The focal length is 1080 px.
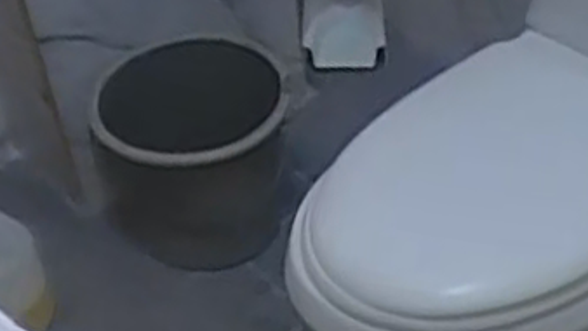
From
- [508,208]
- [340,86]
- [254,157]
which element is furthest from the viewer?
[340,86]

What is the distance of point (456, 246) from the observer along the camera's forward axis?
4.634ft

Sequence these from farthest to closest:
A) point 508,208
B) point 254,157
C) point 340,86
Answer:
point 340,86
point 254,157
point 508,208

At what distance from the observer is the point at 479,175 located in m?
1.386

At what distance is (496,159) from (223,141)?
0.471m

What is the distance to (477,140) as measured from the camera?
1.397 m

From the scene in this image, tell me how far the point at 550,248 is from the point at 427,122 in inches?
8.97

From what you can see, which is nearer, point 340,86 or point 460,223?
point 460,223

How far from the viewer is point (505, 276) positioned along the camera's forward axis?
1414 millimetres

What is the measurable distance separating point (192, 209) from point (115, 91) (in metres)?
0.222

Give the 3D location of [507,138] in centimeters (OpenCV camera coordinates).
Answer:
(27.4, -3.4, 139.1)

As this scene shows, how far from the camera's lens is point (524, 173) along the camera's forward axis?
1.383 m

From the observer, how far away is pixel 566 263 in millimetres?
1394

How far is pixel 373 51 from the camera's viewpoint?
7.351 ft

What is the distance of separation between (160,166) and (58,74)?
0.226 m

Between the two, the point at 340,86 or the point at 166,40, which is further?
the point at 340,86

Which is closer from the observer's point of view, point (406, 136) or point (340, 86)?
point (406, 136)

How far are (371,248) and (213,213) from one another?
0.373m

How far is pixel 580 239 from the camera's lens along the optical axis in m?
1.383

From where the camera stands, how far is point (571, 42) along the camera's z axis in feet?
4.837

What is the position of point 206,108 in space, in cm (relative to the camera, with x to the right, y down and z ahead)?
(-13.9, -8.9, 173.7)

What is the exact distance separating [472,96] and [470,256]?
209 millimetres

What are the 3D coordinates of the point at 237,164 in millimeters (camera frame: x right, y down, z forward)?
(-86, -1, 1658)
